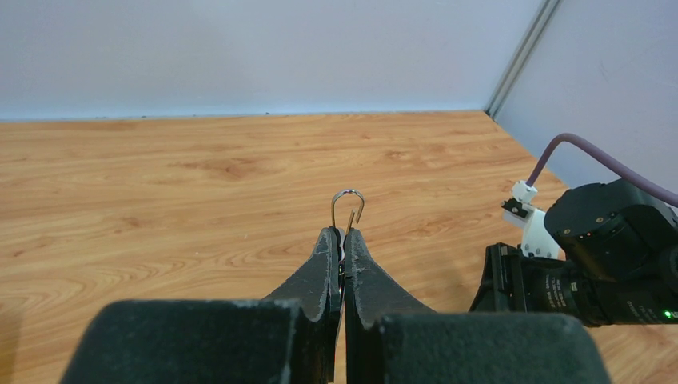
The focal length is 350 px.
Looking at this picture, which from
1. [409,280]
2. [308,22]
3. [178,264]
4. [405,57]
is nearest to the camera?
[178,264]

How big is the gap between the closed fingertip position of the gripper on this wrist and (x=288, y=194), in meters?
0.403

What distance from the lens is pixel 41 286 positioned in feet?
1.193

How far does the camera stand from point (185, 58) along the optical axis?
58.8 centimetres

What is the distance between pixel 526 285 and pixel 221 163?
46.2cm

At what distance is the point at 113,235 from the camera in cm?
42.6

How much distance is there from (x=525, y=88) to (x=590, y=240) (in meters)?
0.763

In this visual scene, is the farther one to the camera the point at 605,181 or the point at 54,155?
the point at 605,181

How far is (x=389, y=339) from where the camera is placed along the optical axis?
36 millimetres

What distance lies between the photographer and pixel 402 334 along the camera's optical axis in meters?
0.033

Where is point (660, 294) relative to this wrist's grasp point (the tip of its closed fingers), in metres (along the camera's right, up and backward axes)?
(0.224, -0.052, -0.091)

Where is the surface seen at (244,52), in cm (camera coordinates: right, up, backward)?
(-18.1, 25.7, -61.7)

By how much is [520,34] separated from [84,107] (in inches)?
36.58

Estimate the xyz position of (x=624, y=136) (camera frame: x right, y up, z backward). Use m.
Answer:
(0.563, 0.119, -0.690)

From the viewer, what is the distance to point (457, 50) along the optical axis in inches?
30.92

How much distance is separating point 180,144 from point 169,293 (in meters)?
0.281

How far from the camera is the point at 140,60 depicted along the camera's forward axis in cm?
56.4

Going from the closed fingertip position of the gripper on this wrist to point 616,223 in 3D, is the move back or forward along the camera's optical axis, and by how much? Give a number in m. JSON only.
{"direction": "forward", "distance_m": 0.079}

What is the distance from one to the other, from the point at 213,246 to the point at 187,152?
201 millimetres

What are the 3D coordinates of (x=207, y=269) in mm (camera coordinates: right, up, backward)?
(-168, -90, -420)

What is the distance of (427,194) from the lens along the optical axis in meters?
0.619

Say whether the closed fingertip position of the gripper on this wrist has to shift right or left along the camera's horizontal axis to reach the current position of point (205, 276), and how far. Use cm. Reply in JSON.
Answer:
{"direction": "left", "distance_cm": 16.6}

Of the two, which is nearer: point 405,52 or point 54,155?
point 54,155

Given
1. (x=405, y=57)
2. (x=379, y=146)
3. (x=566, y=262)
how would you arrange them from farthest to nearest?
(x=405, y=57)
(x=379, y=146)
(x=566, y=262)

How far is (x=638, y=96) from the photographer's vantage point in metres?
0.660

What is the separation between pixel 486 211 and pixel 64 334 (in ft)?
2.002

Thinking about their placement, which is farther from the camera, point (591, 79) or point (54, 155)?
point (591, 79)
